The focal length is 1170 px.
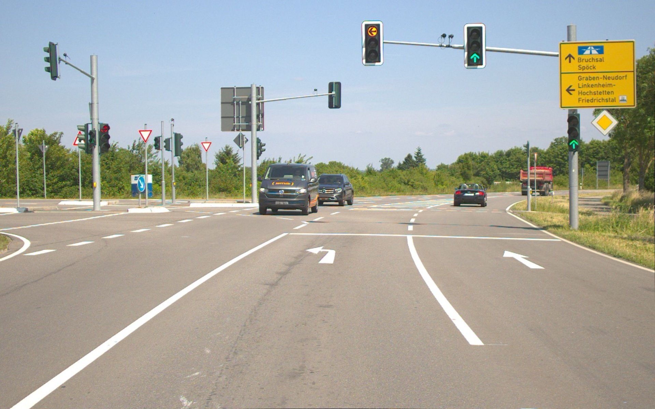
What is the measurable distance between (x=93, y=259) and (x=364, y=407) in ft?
46.1

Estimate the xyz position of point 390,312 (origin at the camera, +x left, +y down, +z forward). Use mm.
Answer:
(-731, 1256, 13150)

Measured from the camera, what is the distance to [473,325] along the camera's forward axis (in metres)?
12.2

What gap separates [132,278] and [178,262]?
9.52 feet

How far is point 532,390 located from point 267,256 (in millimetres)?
13656

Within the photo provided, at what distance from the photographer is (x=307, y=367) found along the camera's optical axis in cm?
942

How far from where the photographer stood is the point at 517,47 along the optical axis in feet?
116

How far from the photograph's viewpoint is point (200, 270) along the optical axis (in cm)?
1854

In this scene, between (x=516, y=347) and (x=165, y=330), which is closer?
(x=516, y=347)

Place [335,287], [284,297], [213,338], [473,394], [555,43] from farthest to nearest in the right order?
[555,43], [335,287], [284,297], [213,338], [473,394]

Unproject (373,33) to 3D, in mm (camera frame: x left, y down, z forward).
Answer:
(-1441, -5018, 35413)

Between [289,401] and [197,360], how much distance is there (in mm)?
1904

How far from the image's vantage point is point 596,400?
26.5 ft

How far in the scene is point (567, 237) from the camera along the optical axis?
30583 millimetres

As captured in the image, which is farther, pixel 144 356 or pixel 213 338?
pixel 213 338

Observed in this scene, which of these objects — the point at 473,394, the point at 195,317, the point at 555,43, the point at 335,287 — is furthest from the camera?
the point at 555,43

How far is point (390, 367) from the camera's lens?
951cm

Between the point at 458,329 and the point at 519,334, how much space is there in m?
0.66

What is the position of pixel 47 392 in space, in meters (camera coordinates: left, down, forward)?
(1.97, 1.35, 8.26)

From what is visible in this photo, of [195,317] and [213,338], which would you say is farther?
[195,317]

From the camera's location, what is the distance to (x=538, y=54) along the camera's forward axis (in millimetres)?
35190

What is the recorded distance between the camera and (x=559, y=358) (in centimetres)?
1013

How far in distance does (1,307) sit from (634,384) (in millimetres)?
7765
